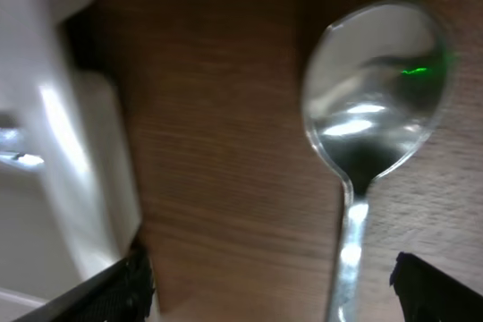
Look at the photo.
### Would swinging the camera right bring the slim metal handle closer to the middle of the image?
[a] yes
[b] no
a

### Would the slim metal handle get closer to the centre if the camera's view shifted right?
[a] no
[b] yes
b

